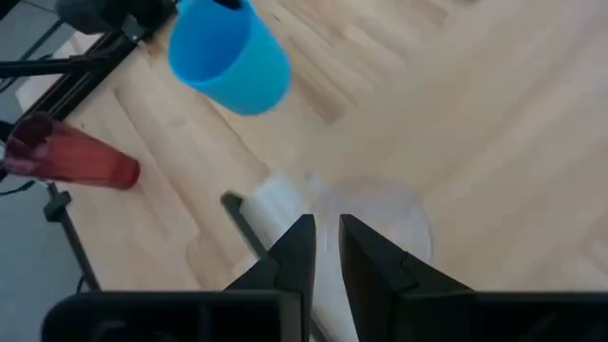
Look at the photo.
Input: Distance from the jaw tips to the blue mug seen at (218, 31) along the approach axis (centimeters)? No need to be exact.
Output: 21 cm.
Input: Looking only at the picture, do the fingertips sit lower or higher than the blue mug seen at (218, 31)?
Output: Lower.
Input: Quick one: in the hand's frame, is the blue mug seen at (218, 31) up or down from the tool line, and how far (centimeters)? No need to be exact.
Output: 8 cm up.
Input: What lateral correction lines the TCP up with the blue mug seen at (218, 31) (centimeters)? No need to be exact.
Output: 9 cm to the left.
